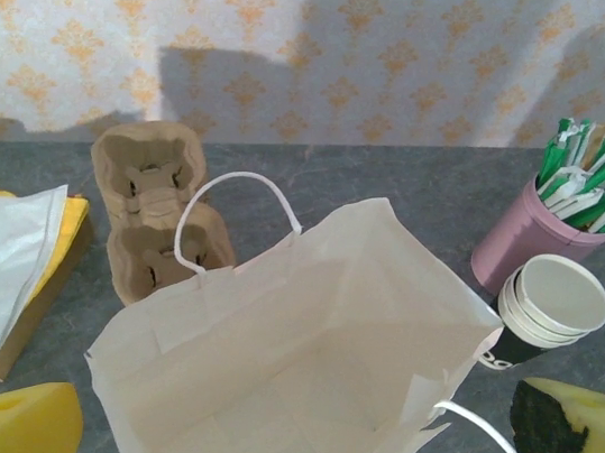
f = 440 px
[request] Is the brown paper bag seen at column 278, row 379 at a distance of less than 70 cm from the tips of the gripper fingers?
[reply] Yes.
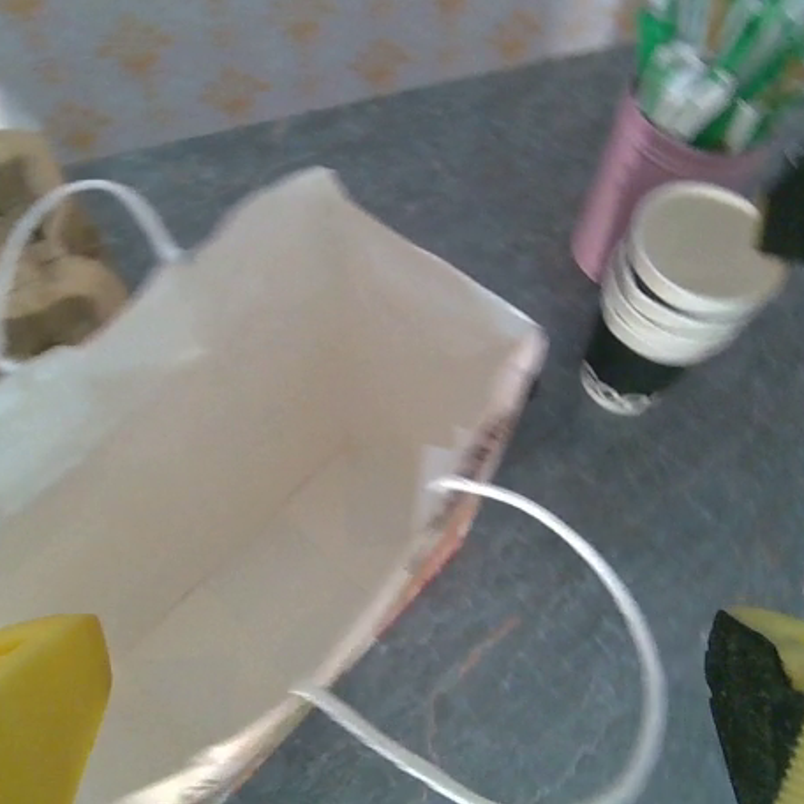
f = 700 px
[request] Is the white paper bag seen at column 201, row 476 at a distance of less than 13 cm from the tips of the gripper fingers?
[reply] No.
